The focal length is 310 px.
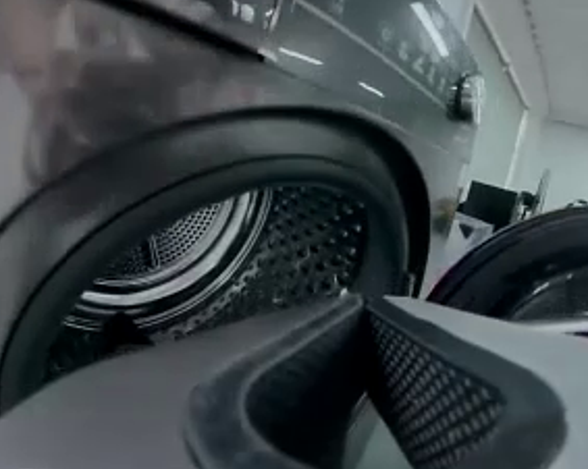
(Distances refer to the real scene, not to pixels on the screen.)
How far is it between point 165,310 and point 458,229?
1.22 meters

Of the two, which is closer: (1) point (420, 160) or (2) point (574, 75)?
(1) point (420, 160)

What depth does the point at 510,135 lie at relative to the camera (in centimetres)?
377.8

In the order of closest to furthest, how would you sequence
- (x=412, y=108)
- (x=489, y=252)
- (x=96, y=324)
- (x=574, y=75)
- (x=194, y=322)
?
(x=412, y=108) → (x=489, y=252) → (x=96, y=324) → (x=194, y=322) → (x=574, y=75)

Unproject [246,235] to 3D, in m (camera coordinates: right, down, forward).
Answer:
(-0.110, 0.004, 0.749)

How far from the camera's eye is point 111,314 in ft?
2.05

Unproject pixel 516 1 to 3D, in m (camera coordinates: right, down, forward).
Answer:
(1.992, -2.057, 1.857)

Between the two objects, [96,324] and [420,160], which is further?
[96,324]

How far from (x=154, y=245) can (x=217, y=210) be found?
153 mm

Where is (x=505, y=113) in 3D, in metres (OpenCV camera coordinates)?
(2.805, -1.513, 3.340)

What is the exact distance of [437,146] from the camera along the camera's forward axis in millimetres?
299

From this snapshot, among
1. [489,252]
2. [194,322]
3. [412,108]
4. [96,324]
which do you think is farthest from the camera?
[194,322]

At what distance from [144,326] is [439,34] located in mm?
731

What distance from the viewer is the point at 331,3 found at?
0.475 feet

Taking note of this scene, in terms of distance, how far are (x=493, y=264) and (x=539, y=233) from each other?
6.7cm

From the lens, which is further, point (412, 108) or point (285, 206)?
point (285, 206)

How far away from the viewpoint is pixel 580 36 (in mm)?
1919

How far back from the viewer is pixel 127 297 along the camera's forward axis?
0.65 metres

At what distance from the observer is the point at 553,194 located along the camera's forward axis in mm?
4216

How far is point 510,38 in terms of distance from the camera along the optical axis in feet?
7.61

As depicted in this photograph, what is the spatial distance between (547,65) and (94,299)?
4.77 meters

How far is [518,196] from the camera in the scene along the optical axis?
207.0cm

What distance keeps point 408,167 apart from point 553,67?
4.54 metres
